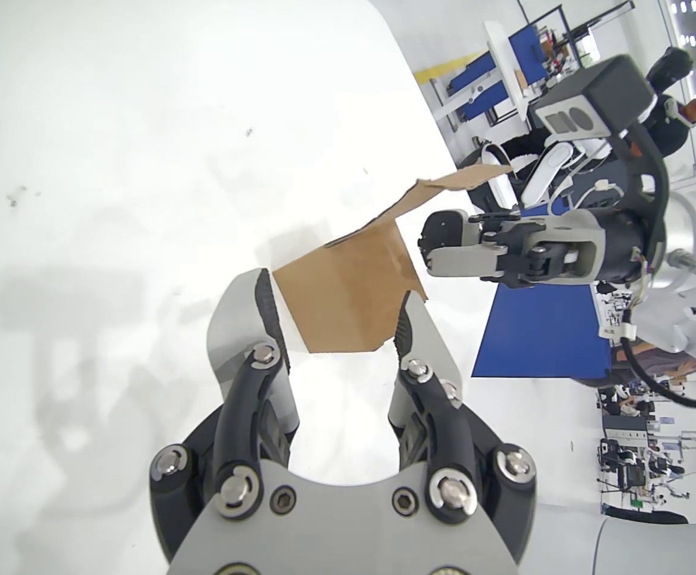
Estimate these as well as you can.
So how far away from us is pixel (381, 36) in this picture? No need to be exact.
49 cm
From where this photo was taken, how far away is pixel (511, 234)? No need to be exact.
21 cm
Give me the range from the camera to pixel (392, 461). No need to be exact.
30 cm
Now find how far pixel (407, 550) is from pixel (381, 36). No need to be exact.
65 cm
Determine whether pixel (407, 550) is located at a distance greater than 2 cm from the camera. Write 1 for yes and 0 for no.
1
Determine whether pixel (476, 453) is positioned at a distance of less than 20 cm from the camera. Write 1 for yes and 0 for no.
1
